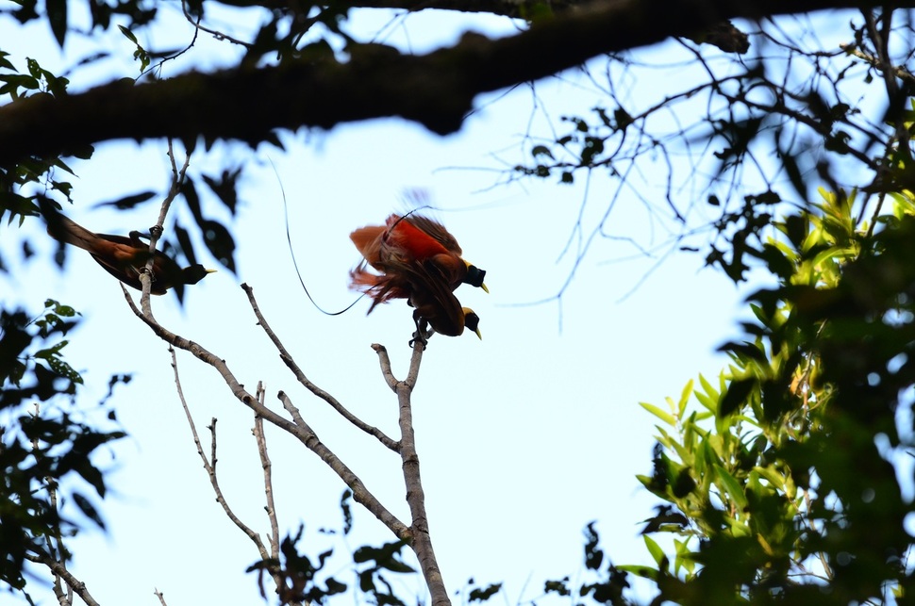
Query: Can u tell how long the bare branch at pixel (x=212, y=464) is
Answer in a sentence.
Result: From one end to the other, the bare branch at pixel (x=212, y=464) is roughly 0.40 metres.
Query: If you measured the longest edge of the forked twig at pixel (x=307, y=382) and of the slender vertical branch at pixel (x=158, y=225), which would be greater? Answer in a sentence.
Result: Size-wise, of the forked twig at pixel (x=307, y=382) and the slender vertical branch at pixel (x=158, y=225), the bigger one is the forked twig.
Query: how long is the thing, the thin twig at pixel (x=274, y=418)
Answer in a sentence.
Result: A ruler laid along the thin twig at pixel (x=274, y=418) would read about 0.64 metres.
